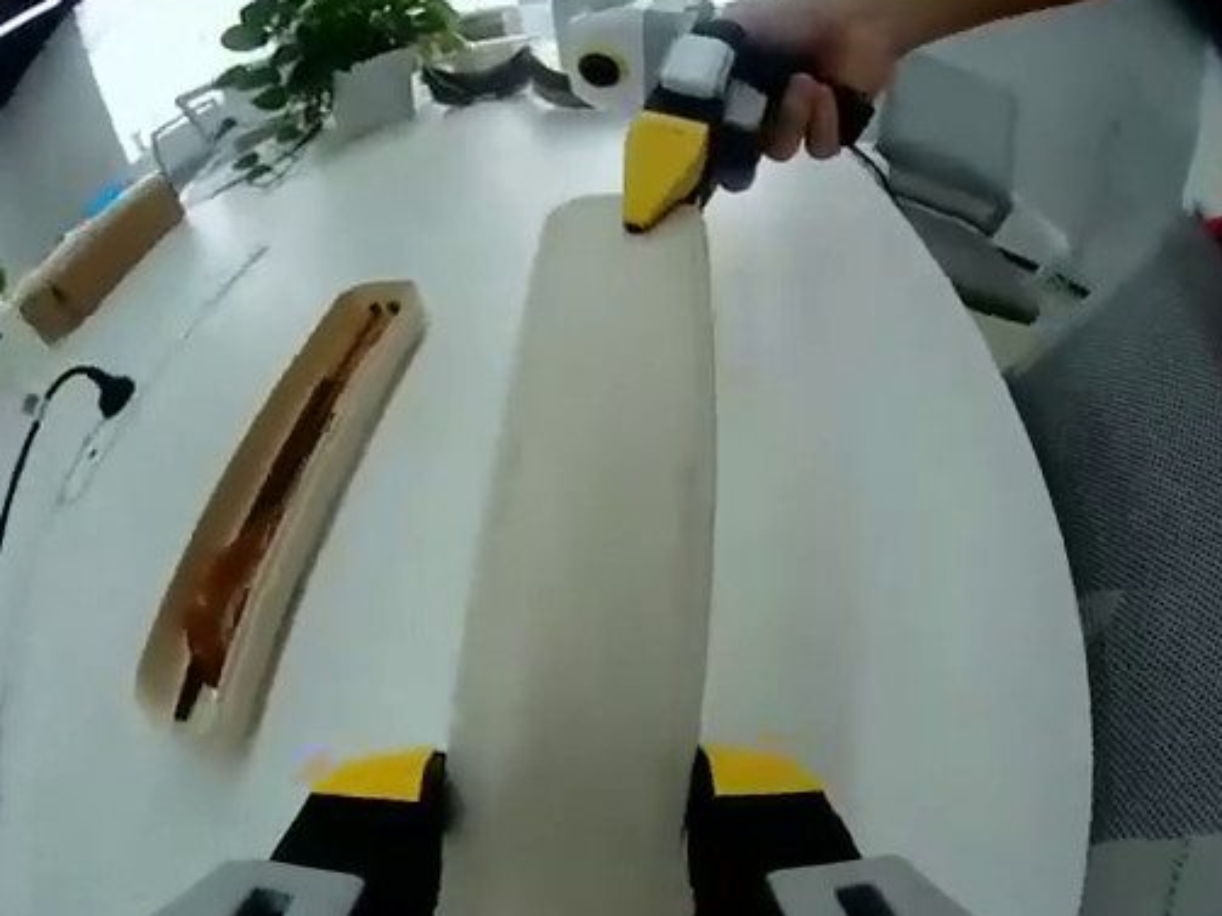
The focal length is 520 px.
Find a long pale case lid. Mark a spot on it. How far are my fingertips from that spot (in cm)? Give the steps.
Where the fingertips would meet: pixel (577, 714), depth ≈ 12.4 cm
Long pale case lid: pixel (584, 511), depth ≈ 10.9 cm
Ahead = object depth - fingertip depth = 10.9 - 12.4 = -1.5 cm
Right of the fingertips ≈ 0.2 cm
Down from the fingertips ≈ -5.1 cm
Total distance = √(ahead² + right² + down²) = √((-1.5)² + 0.2² + (-5.1)²) = 5.3 cm
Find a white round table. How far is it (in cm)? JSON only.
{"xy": [895, 535], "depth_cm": 17.3}
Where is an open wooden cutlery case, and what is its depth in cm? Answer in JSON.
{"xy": [283, 509], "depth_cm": 18.7}
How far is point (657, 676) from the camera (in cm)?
10.0
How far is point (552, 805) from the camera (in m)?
0.091
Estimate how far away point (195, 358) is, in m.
0.281
